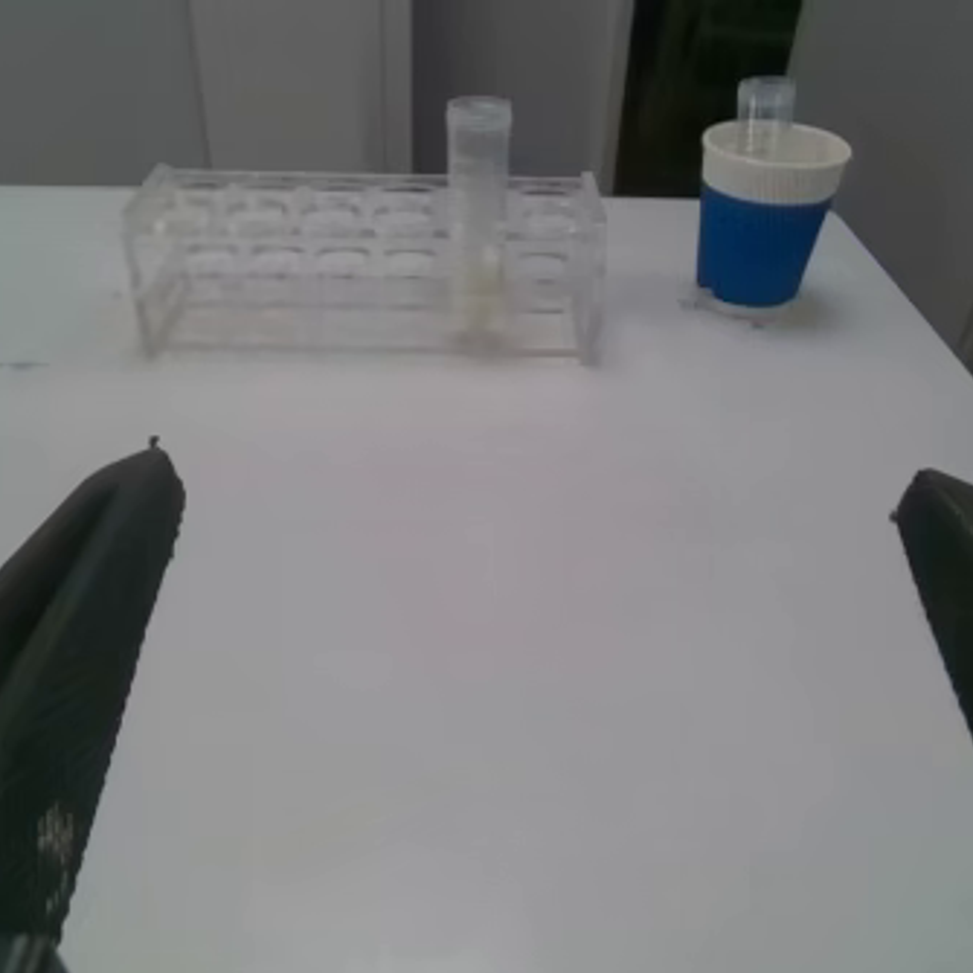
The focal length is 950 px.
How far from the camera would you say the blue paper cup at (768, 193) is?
0.489 meters.
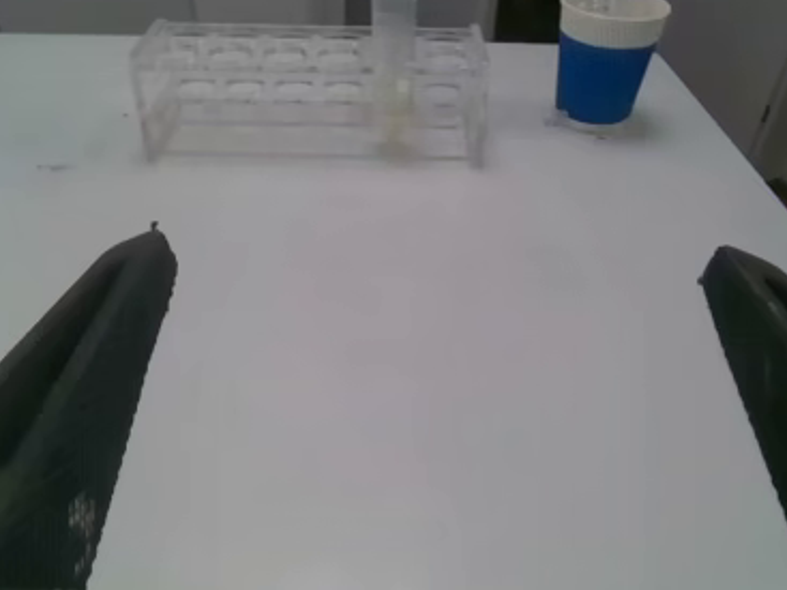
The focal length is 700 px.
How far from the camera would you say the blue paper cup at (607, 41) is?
0.489 meters.
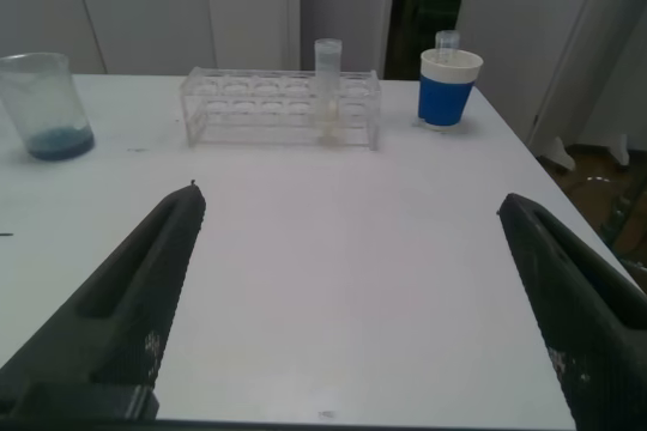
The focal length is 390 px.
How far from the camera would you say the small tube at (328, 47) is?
0.442 meters.
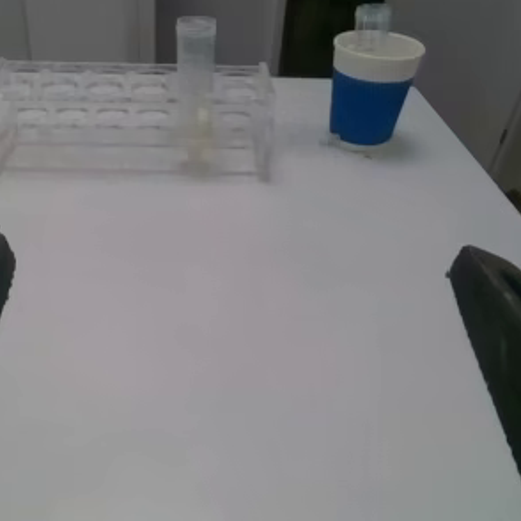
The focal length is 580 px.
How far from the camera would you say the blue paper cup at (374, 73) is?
0.485 meters.
